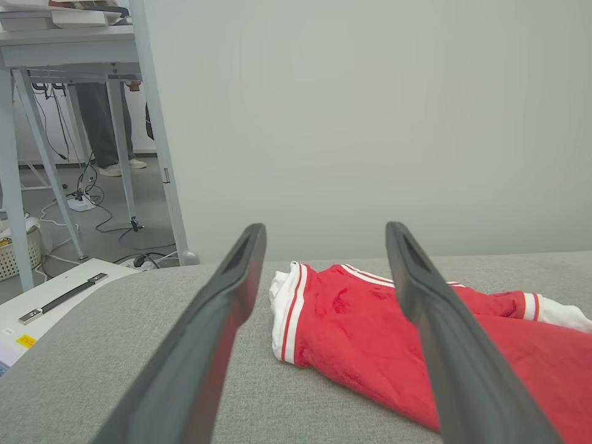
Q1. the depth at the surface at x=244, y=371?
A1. 27.9 cm

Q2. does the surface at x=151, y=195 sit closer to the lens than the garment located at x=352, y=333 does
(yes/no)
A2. no

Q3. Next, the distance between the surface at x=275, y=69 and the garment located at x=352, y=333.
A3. 47.1 cm

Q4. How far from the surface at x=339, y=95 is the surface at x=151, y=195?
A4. 156.6 cm

